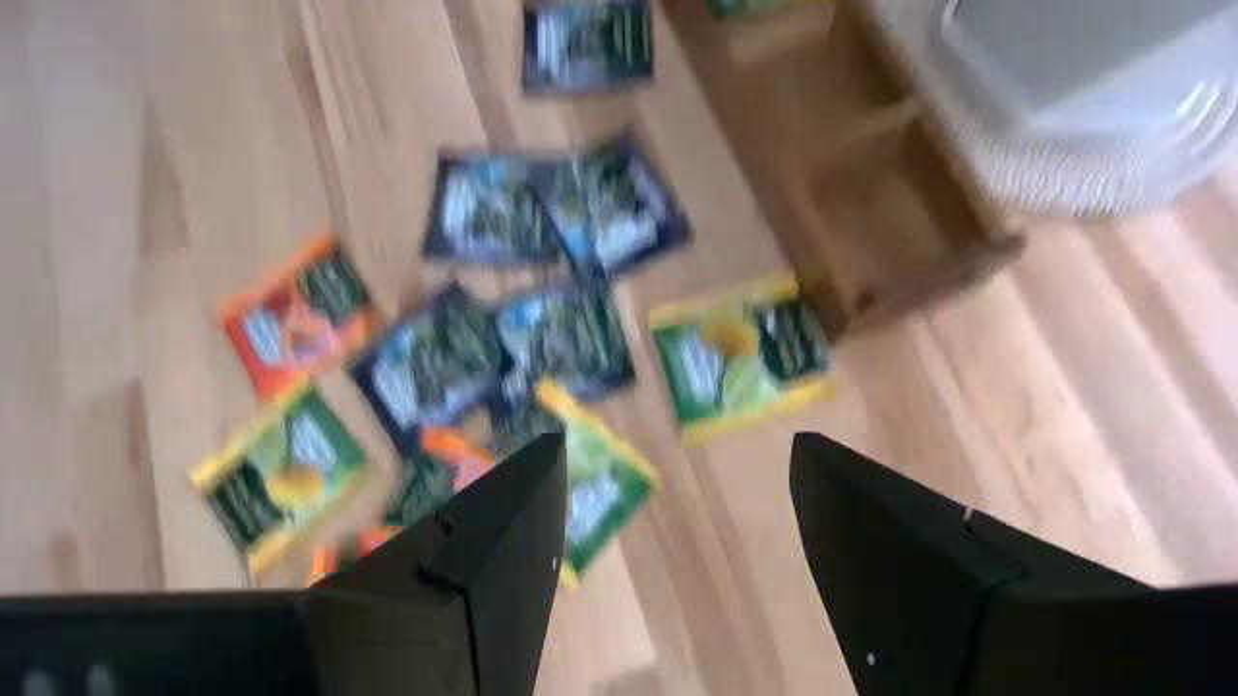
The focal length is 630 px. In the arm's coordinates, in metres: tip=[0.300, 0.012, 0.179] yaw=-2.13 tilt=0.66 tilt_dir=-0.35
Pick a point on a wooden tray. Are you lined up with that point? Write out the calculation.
Wooden tray: at (886, 229)
Where the gripper would land if lowered straight down: (720, 505)
Offset right in the image: about 0.087 m
Offset up in the image: about 0.131 m
Image right, in the arm's axes = (cos(yaw), sin(yaw)) = (cos(-2.13), sin(-2.13)) = (-0.531, -0.848)
Image up, in the arm's axes = (-sin(yaw), cos(yaw)) = (0.848, -0.531)
Move = offset right * image right + offset up * image up = 0.087 * (-0.531, -0.848) + 0.131 * (0.848, -0.531) = (0.065, -0.143) m
New position = tip + move = (0.300, 0.012) + (0.065, -0.143) = (0.365, -0.131) m
Length of the move = sqrt(0.065^2 + (-0.143)^2) = 0.157 m
Lined up (within 0.02 m)? 0.157 >= 0.02, so no
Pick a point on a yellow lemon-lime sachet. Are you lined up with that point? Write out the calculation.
Yellow lemon-lime sachet: at (741, 339)
Where the gripper would land if lowered straight down: (720, 505)
Offset right in the image: about 0.014 m
Offset up in the image: about 0.078 m
Image right, in the arm's axes = (cos(yaw), sin(yaw)) = (cos(-2.13), sin(-2.13)) = (-0.531, -0.848)
Image up, in the arm's axes = (-sin(yaw), cos(yaw)) = (0.848, -0.531)
Move = offset right * image right + offset up * image up = 0.014 * (-0.531, -0.848) + 0.078 * (0.848, -0.531) = (0.059, -0.053) m
New position = tip + move = (0.300, 0.012) + (0.059, -0.053) = (0.359, -0.041) m
Length of the move = sqrt(0.059^2 + (-0.053)^2) = 0.079 m
Lined up (within 0.02 m)? 0.079 >= 0.02, so no
